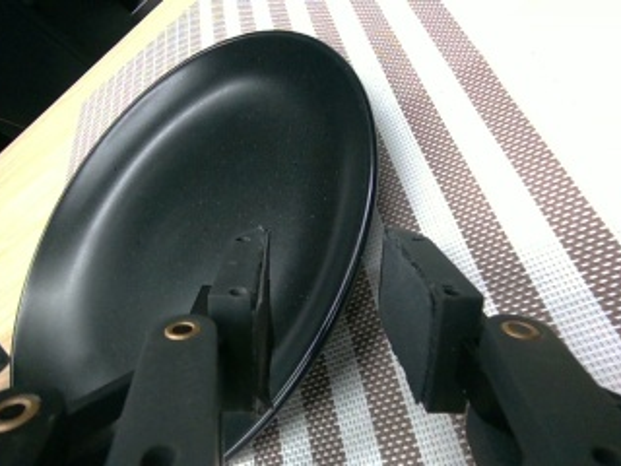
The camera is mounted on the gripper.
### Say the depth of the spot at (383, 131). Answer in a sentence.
The camera is 0.175 m from the spot at (383, 131).

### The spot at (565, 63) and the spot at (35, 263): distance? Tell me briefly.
roughly 0.265 m

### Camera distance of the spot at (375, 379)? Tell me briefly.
Depth: 0.134 m.

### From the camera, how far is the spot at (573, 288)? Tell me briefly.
About 0.117 m.

